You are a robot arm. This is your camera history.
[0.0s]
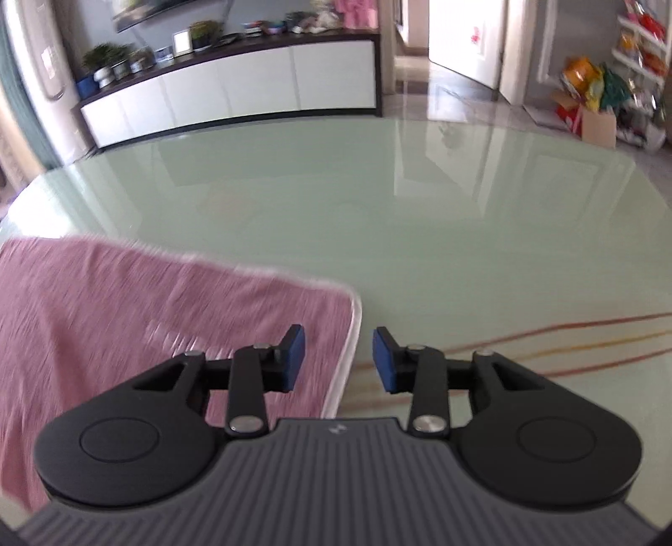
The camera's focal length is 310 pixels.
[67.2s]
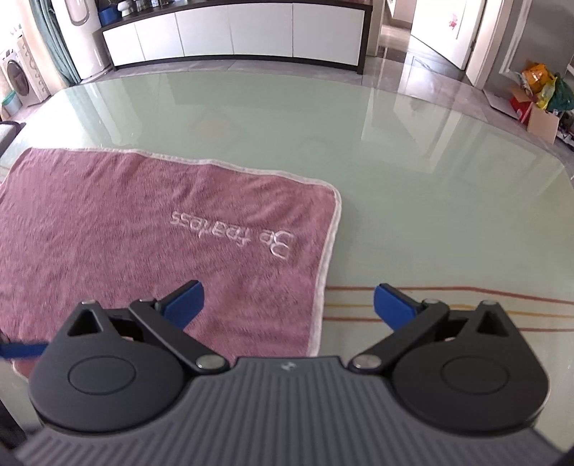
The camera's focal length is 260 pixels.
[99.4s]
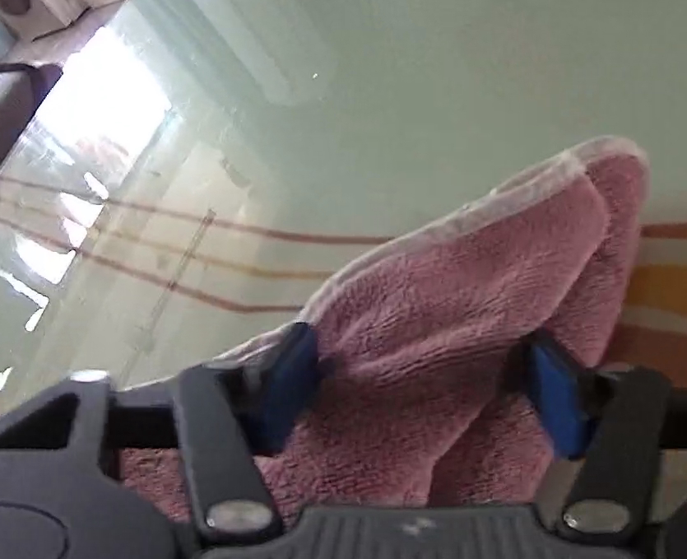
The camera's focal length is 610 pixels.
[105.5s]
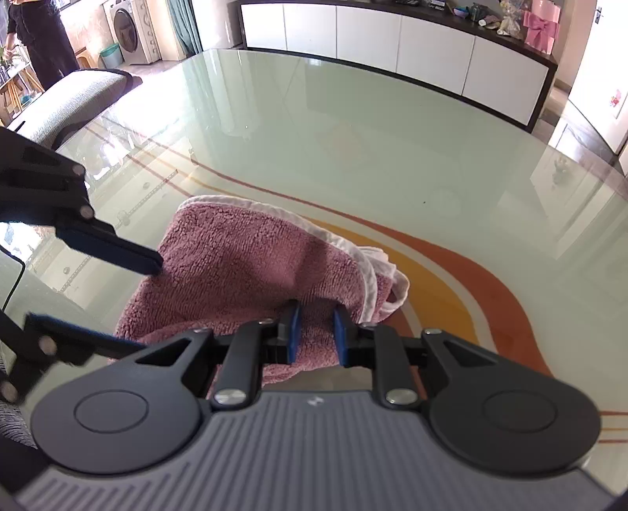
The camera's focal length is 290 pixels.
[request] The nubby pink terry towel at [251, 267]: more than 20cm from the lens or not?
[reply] no
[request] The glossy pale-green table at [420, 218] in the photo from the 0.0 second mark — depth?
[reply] approximately 29.5cm
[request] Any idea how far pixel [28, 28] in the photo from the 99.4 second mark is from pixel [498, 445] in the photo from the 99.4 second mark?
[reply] approximately 334.4cm
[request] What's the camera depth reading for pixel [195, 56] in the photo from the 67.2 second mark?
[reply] approximately 150.6cm
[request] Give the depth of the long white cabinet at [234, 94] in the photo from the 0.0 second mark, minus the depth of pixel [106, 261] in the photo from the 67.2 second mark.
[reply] 118.7cm
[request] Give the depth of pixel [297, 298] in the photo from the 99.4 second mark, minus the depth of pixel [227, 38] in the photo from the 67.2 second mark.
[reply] -108.4cm
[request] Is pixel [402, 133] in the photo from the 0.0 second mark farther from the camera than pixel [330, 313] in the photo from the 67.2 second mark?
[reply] yes
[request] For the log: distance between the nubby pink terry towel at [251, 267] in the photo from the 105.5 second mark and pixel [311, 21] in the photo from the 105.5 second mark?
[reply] approximately 188.4cm
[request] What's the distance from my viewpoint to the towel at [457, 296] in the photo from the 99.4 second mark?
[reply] approximately 13.6cm
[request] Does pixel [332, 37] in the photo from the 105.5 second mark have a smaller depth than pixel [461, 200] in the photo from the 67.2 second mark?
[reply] no
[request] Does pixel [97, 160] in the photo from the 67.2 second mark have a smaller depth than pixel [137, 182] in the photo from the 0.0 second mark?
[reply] yes
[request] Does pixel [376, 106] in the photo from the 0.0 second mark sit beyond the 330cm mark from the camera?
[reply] no
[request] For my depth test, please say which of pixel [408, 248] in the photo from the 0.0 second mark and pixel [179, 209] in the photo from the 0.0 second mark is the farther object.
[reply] pixel [179, 209] in the photo from the 0.0 second mark
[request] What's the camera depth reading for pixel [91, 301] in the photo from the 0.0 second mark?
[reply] approximately 26.1cm
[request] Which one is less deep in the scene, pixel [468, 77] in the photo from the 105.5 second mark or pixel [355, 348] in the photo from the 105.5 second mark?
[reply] pixel [355, 348] in the photo from the 105.5 second mark
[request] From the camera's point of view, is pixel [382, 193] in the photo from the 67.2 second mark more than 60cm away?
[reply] no
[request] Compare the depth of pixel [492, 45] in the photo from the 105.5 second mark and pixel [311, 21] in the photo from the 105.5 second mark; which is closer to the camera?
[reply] pixel [492, 45] in the photo from the 105.5 second mark
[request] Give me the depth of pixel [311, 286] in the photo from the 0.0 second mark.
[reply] approximately 25.4cm
